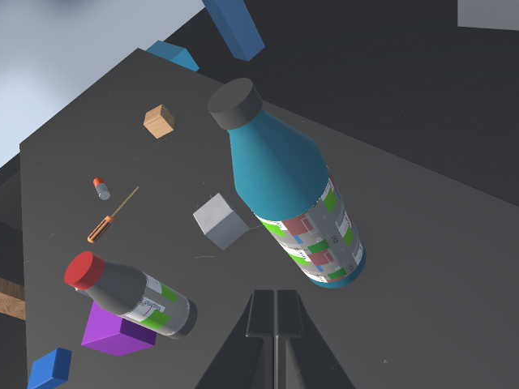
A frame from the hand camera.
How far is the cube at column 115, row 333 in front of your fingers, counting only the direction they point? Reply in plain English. The approach-axis offset between the TCP and the cube at column 115, row 333 is 18.5 cm.
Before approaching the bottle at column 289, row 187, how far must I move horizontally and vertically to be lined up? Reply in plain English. The sideways and vertical offset from the gripper's axis to the bottle at column 289, row 187 is 0.9 cm to the right and 4.3 cm up.
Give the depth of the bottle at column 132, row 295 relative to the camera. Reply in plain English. From the lens, the bottle at column 132, row 295 is about 28.9 cm away.
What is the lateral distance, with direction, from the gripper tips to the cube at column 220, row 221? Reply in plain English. The left/right gap between the gripper fingers and the cube at column 220, row 221 measures 6.3 cm to the left.
